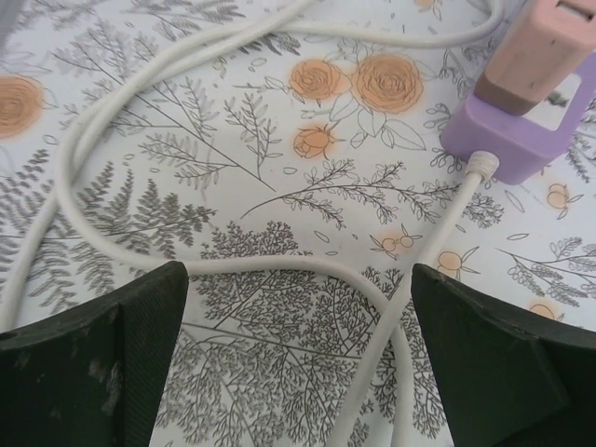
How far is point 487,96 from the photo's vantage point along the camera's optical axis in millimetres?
162

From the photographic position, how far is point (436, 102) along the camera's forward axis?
20.2 cm

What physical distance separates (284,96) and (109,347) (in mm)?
159

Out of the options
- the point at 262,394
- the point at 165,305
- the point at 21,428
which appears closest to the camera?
the point at 21,428

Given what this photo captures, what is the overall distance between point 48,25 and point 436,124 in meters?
0.24

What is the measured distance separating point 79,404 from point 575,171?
23.3 centimetres

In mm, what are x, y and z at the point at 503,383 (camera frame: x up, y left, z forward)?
(-35, -47, 81)

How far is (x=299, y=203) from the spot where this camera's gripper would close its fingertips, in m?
0.05

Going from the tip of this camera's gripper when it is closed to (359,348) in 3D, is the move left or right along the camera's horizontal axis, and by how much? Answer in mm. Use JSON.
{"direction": "right", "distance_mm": 29}

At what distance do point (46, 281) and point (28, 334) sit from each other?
0.12 metres

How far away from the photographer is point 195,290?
177 millimetres

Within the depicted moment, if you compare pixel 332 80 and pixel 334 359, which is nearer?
pixel 334 359

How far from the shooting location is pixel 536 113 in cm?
16.5

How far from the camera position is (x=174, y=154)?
7.75 inches

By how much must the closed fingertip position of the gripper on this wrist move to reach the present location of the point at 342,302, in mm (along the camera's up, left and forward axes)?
(-18, -22, 25)

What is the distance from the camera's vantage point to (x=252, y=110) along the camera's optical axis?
0.666ft

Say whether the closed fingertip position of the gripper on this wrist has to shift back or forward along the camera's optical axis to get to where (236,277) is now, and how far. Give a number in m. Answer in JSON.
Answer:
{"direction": "forward", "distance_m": 0.029}

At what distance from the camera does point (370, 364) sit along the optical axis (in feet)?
0.51

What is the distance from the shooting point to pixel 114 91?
20.4cm

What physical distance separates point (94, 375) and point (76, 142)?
6.14 inches

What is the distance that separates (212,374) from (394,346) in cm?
8.4

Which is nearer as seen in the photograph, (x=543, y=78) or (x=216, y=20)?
(x=543, y=78)

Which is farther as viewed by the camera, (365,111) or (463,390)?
(365,111)

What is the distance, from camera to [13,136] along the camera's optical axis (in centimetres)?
20.2

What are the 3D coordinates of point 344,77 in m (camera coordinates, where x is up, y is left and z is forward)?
(0.084, -0.028, 0.207)

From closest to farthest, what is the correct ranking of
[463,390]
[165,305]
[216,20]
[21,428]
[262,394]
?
[21,428] < [463,390] < [165,305] < [262,394] < [216,20]

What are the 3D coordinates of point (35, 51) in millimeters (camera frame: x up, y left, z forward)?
(104, 156, 217)
